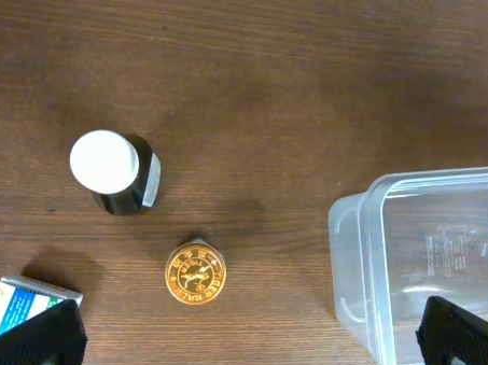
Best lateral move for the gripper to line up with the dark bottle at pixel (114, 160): left.
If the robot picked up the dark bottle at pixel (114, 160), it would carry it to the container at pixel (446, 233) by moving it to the right in the frame.
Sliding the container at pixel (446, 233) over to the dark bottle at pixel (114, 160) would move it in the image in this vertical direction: up.
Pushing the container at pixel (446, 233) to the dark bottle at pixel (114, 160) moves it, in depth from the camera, closer
